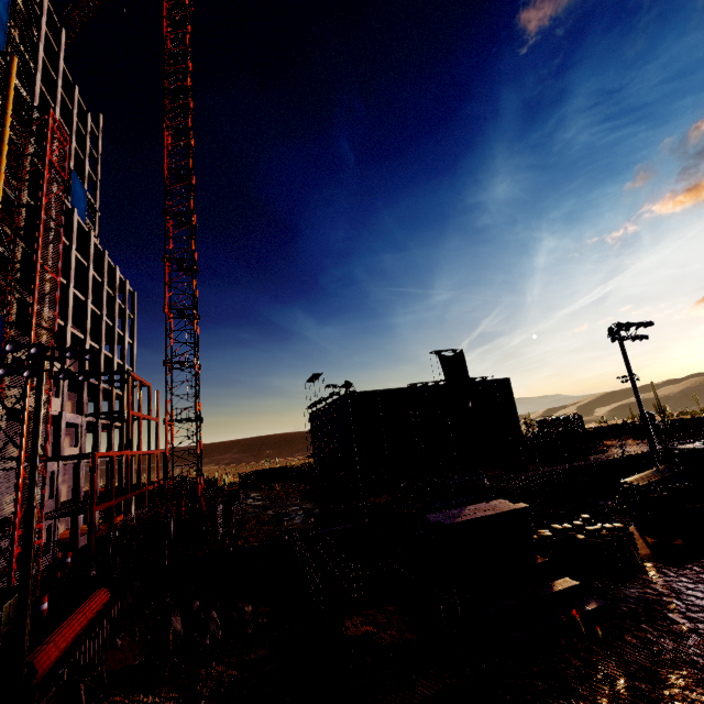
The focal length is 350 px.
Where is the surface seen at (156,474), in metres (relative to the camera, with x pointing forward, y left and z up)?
(44.72, 24.80, -15.58)

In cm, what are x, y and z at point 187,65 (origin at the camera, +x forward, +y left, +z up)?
(3875, 1810, 3154)

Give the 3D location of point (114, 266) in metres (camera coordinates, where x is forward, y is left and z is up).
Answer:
(45.59, 30.70, 11.04)

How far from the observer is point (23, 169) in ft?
77.3

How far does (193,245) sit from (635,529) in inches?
1542

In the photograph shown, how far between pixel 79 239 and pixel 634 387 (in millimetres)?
52507

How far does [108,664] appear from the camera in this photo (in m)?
16.7

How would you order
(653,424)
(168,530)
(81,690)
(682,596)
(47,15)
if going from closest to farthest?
(81,690), (682,596), (168,530), (47,15), (653,424)

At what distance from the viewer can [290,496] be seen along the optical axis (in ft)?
144

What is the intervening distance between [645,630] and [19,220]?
39826 mm

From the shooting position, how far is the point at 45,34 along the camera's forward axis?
40.4 meters

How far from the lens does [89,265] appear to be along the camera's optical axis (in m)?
37.3

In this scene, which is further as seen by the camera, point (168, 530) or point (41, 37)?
point (41, 37)

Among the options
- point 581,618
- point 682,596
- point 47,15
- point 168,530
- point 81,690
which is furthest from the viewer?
point 47,15

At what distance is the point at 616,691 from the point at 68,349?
19.3 metres

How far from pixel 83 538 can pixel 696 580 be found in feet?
143

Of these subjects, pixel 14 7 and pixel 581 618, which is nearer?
pixel 581 618

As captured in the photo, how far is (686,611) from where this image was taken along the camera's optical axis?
11281 mm

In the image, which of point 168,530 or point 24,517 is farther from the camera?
point 168,530

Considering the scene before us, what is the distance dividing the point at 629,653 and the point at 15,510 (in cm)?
2741

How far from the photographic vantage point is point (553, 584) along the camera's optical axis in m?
12.5

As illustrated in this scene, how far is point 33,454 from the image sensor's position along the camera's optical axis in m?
12.3

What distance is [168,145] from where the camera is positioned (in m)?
35.8
